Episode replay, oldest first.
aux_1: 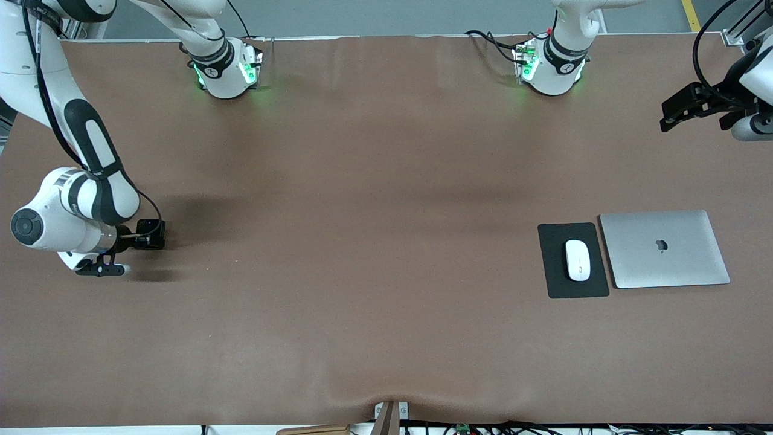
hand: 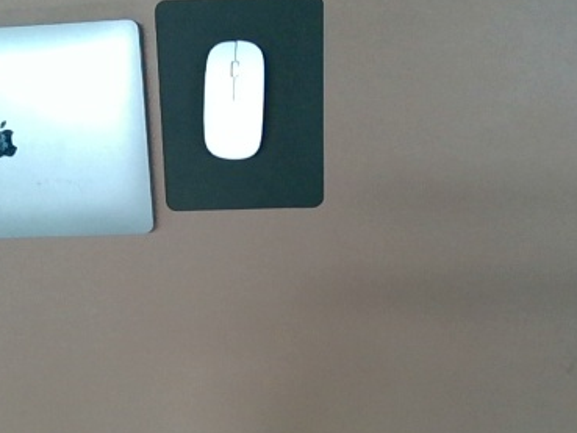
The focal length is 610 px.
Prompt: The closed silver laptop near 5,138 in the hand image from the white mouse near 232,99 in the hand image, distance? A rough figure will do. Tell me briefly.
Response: 24 cm or so.

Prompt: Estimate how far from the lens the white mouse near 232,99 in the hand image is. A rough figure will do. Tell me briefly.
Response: 59 cm.

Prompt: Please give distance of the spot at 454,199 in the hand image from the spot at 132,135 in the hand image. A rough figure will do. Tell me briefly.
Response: Somewhere around 34 cm.

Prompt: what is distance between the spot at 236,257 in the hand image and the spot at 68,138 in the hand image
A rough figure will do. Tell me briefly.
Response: Approximately 21 cm.

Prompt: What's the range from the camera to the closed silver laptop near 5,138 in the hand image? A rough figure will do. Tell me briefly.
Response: It's roughly 61 cm from the lens.

